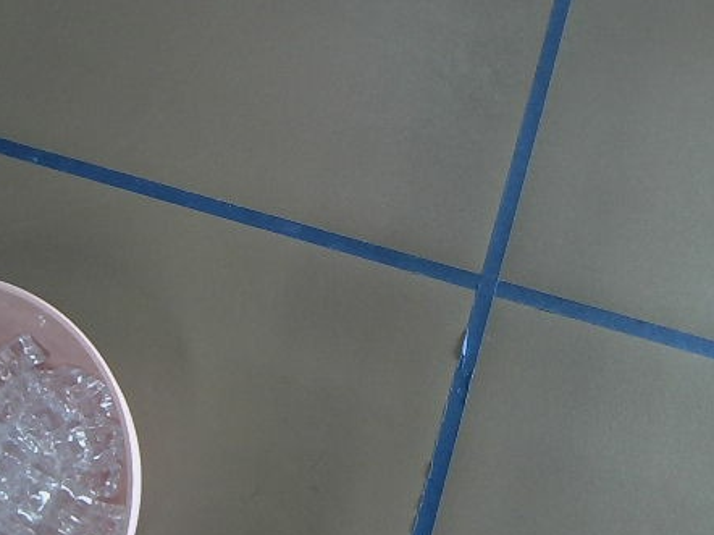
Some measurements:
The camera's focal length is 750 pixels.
Tell me the distance from the viewpoint to point [154, 303].
A. 0.243 m
B. 0.074 m
C. 0.134 m
D. 0.438 m
D. 0.438 m
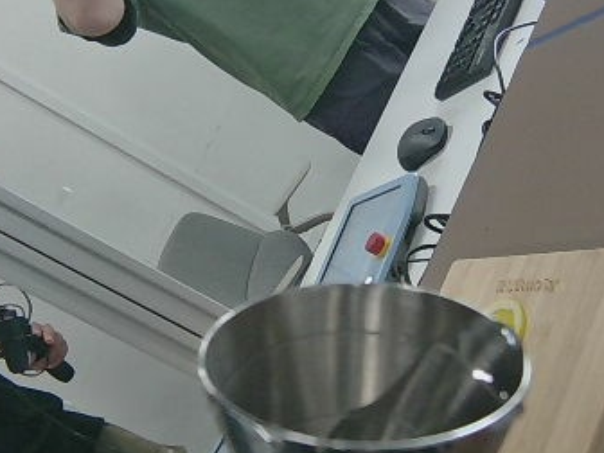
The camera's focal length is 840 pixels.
Tell me the distance from the viewpoint to point [326, 0].
A. 1.028 m
B. 1.639 m
C. 0.404 m
D. 0.645 m
B. 1.639 m
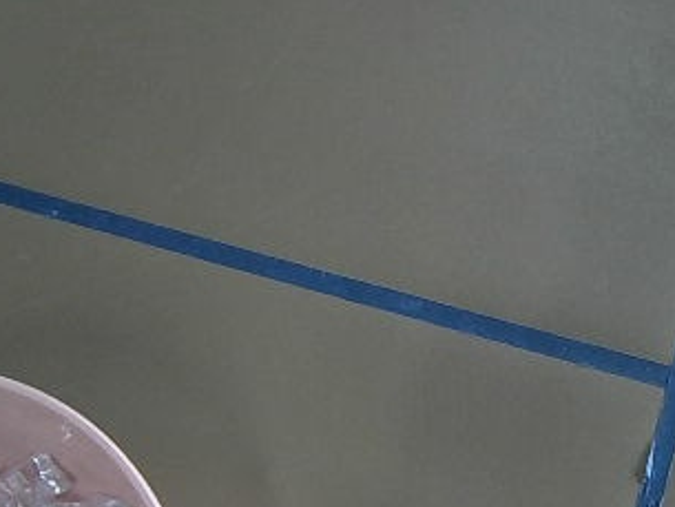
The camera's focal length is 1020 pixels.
Tell me the distance from the viewpoint to point [233, 271].
A. 0.220 m
B. 0.466 m
B. 0.466 m
